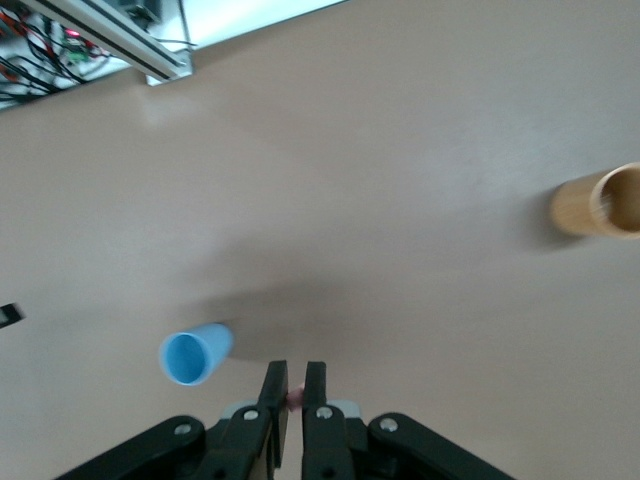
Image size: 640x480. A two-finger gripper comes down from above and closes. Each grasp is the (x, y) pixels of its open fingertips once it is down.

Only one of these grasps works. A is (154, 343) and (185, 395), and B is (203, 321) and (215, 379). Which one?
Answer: B

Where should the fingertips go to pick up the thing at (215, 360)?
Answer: [[176, 328], [208, 381]]

